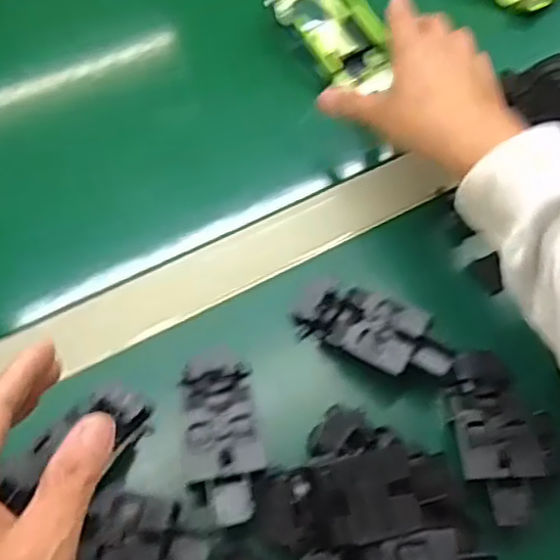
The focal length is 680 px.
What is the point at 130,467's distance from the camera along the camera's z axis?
391 mm

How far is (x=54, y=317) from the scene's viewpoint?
434 mm

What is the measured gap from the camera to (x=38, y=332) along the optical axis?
0.426m

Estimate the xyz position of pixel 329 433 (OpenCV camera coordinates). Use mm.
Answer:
(27, 84, 382)

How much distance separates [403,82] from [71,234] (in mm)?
484

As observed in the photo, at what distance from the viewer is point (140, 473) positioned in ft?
1.283

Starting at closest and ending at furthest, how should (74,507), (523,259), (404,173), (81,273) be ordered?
(74,507), (523,259), (404,173), (81,273)

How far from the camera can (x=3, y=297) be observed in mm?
735

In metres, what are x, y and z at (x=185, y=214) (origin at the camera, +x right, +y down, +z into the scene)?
(-0.116, -0.082, 0.840)

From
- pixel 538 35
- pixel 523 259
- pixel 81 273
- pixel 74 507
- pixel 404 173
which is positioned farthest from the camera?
pixel 81 273

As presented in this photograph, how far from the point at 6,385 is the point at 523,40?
0.495 meters

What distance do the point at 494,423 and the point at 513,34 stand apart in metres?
0.354

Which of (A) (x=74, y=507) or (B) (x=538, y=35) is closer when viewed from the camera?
(A) (x=74, y=507)

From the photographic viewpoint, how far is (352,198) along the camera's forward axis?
47.3cm

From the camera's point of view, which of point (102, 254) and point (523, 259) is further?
point (102, 254)

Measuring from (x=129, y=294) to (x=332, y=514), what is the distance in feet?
0.638

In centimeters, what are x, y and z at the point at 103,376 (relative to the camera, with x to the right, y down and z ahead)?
(-10.4, 5.6, 40.7)

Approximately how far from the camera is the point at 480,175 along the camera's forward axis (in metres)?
0.369

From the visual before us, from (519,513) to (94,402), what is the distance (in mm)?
240

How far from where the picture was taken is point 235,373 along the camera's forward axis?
1.339ft

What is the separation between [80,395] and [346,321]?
16.1 centimetres

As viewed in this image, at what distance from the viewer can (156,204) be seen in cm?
82.8

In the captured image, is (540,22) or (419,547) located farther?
(540,22)
